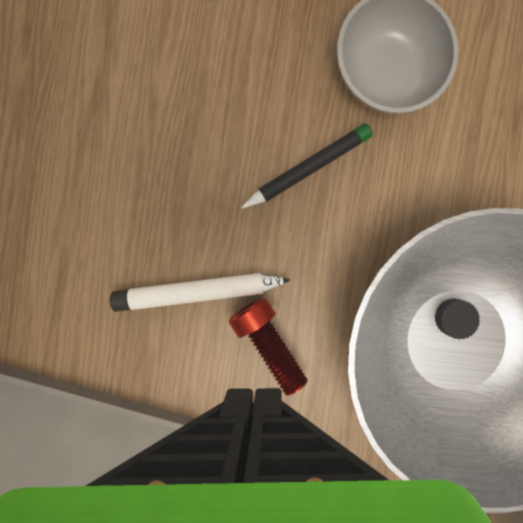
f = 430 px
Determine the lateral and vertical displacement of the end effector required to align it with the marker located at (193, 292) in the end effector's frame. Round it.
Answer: 5 cm left, 2 cm up
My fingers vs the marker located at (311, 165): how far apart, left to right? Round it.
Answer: 3 cm right
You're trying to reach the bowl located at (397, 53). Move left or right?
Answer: right
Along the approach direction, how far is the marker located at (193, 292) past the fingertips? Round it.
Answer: 14 cm
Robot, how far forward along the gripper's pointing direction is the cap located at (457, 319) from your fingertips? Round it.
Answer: 14 cm
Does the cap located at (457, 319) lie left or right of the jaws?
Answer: right
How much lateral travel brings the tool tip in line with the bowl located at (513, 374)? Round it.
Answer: 18 cm right
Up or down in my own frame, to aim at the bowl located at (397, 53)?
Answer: up
